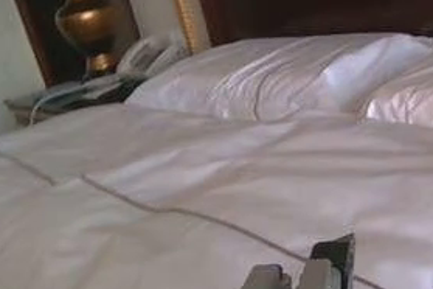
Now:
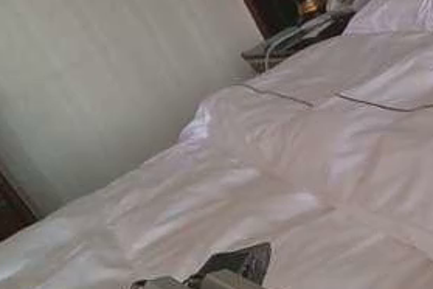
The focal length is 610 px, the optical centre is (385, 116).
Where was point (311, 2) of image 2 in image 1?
[102, 59]
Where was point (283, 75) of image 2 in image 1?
[35, 139]
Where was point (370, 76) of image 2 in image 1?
[125, 161]
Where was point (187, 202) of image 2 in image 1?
out of view
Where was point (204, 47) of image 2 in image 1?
out of view
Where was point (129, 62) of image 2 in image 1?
out of view
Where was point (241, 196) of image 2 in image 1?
out of view
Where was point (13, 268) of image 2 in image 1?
out of view
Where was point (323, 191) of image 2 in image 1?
out of view
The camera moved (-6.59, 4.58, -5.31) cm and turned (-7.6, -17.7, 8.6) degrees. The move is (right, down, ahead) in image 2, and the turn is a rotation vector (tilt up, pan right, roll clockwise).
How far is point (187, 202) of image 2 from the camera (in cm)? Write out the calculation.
Match in image 1: out of view, so can't triangulate
Depth ≈ 114.1 cm
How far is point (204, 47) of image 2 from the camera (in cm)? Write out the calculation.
Match in image 1: out of view, so can't triangulate
Depth ≈ 363.6 cm
